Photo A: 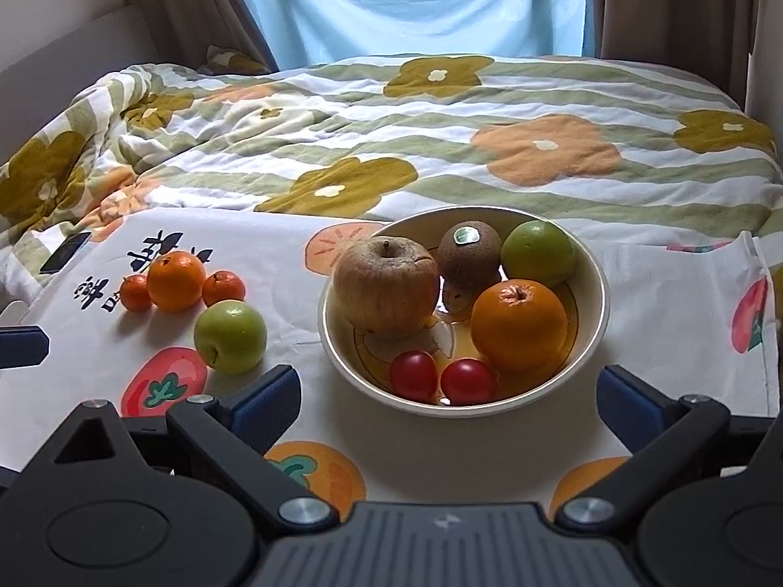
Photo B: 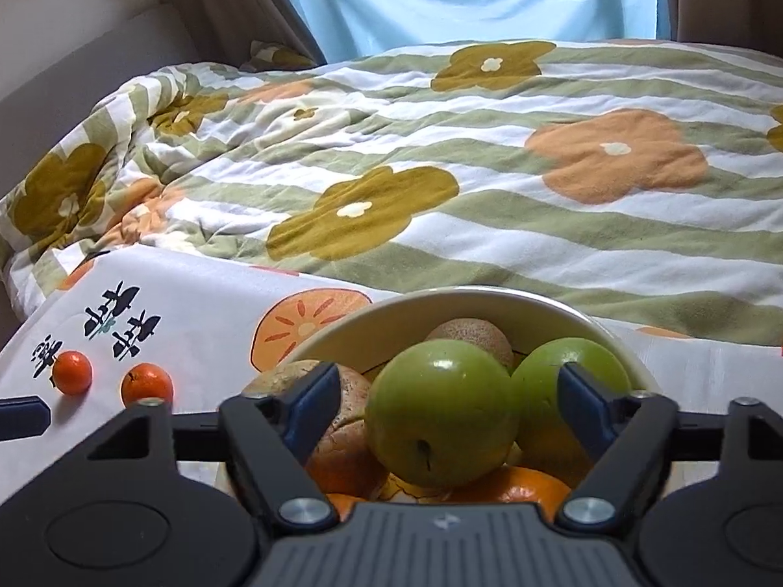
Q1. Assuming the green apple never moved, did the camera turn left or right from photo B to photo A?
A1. right

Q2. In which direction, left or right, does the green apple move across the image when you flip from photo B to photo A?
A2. left

